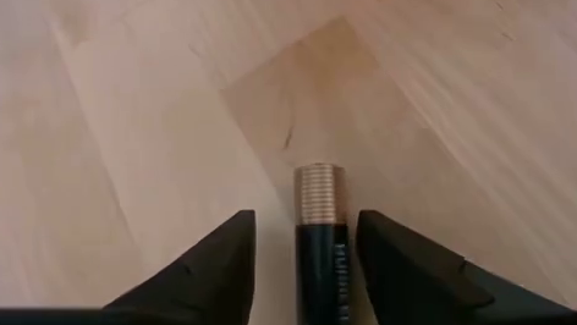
Tell me the distance from the viewpoint to pixel 391,265. Tell me briefly.

Roughly 8.4 centimetres from the viewpoint.

Give me the depth of pixel 338,143. Tell me briefly.

Roughly 11.0 centimetres.

Range to pixel 561,75? Tell me briefly.

Maybe 10.4 centimetres.

Please compute the straight-line distance between pixel 6,33 and pixel 22,138. Tell me briefly.

Somewhere around 4.6 centimetres.

In this image, which is closer: pixel 22,138 or pixel 430,171? Tell me briefly.

Pixel 430,171 sits closer.

